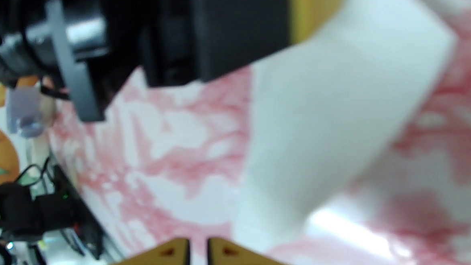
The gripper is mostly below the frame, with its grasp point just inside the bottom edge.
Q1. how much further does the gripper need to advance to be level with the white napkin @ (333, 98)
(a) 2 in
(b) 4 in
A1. (a) 2 in

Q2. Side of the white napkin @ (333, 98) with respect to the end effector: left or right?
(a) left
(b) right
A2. (b) right

